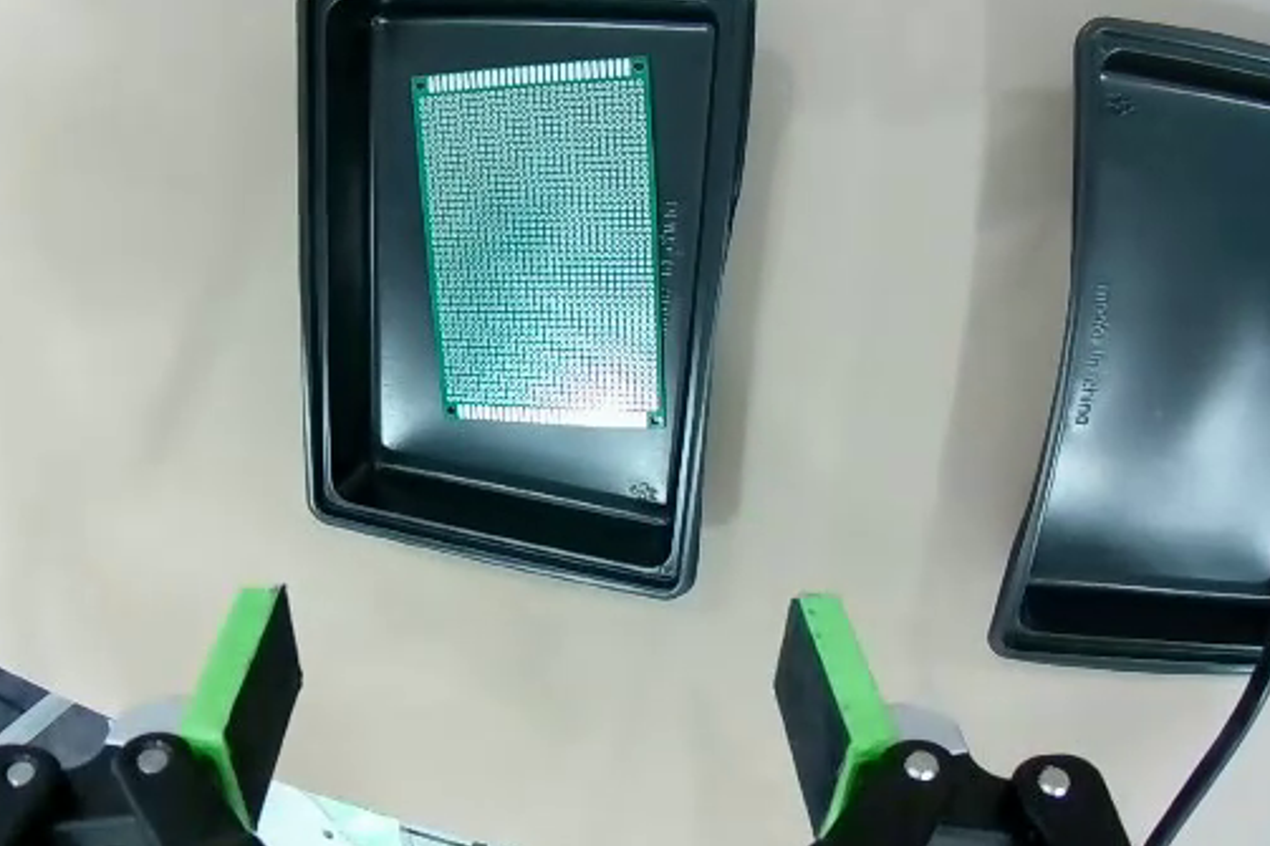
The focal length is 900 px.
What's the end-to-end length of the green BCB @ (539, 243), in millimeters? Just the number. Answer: 120
